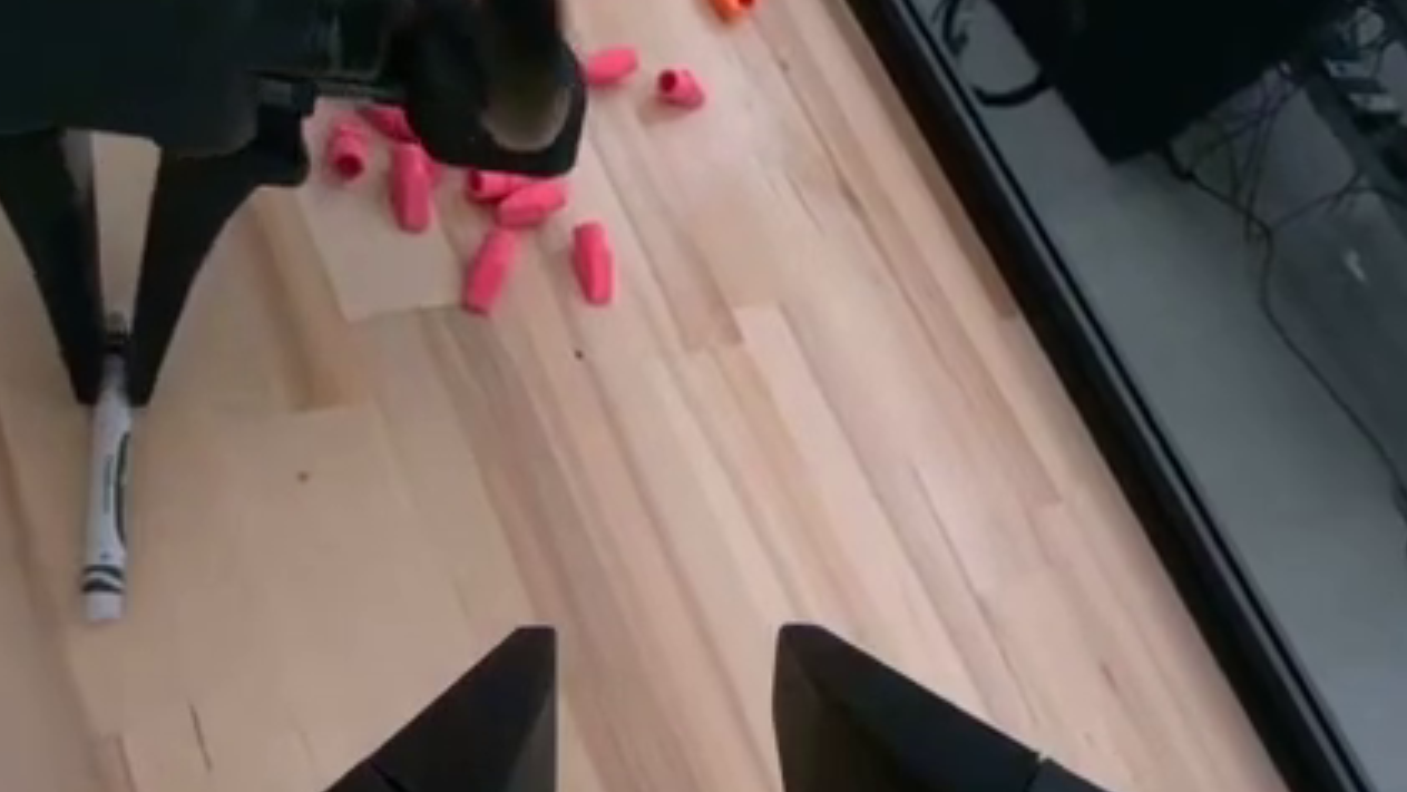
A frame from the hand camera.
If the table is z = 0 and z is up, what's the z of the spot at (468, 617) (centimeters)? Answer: 0.0cm.
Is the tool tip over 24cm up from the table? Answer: No.
